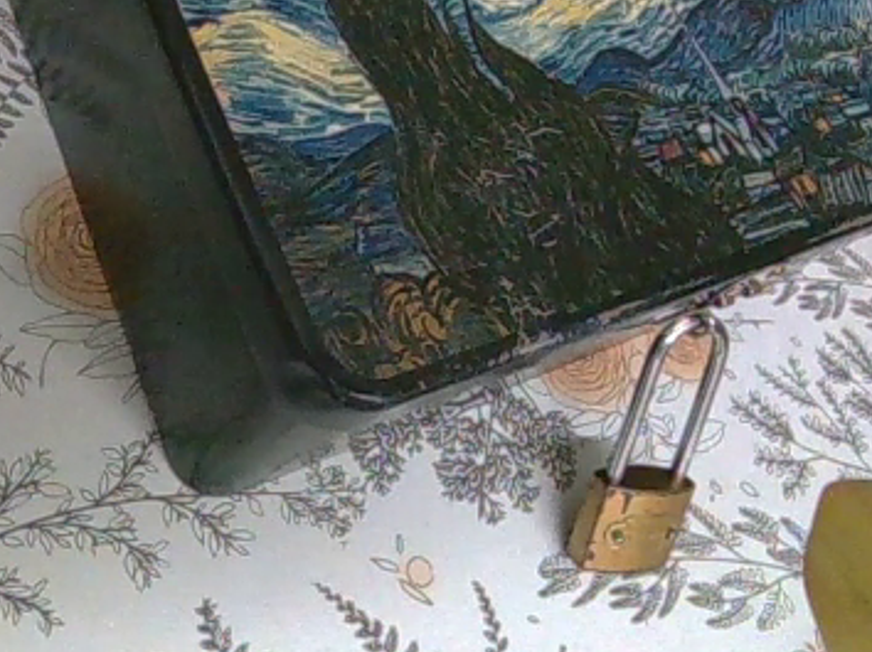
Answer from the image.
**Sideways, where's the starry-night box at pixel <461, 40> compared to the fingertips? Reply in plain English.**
From here, 3.1 cm right.

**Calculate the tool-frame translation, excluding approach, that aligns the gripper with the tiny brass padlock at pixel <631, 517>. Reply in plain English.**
Go 8.1 cm right and 11.3 cm down.

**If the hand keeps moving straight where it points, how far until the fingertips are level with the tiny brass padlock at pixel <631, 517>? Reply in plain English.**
11.6 cm from the fingertips.

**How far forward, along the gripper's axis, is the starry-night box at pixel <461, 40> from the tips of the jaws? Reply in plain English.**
13.4 cm.

